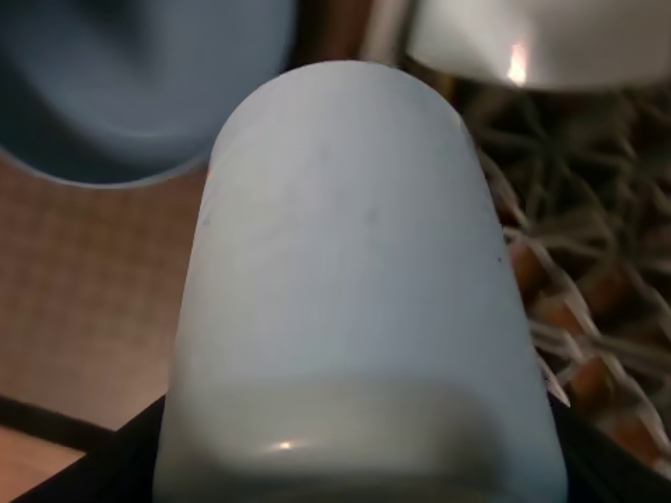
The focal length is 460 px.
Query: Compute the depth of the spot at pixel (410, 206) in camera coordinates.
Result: 3.0 inches
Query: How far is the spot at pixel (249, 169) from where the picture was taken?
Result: 3.5 inches
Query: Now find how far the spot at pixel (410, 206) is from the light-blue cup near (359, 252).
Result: 0.5 inches
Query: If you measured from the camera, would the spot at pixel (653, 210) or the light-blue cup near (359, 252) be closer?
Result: the light-blue cup near (359, 252)
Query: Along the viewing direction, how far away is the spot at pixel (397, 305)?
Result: 2.6 inches
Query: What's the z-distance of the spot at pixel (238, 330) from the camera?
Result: 2.7 inches
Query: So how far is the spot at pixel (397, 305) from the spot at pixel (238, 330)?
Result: 0.9 inches
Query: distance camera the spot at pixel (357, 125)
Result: 3.5 inches
